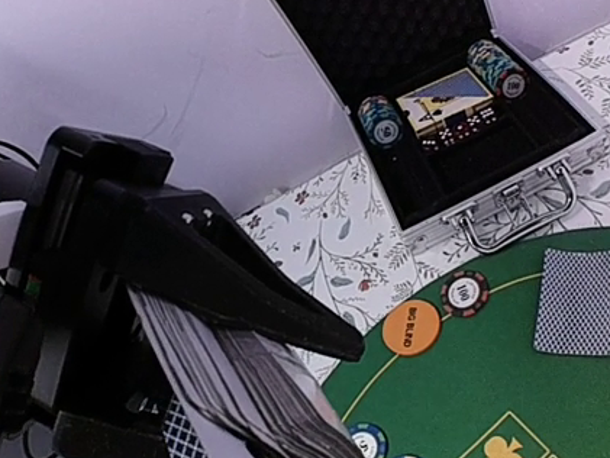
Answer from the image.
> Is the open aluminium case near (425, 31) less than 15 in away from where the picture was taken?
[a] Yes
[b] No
[b]
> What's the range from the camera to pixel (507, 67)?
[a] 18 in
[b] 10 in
[a]
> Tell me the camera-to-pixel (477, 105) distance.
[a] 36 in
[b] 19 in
[b]
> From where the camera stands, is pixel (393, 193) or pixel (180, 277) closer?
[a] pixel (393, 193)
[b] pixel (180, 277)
[b]
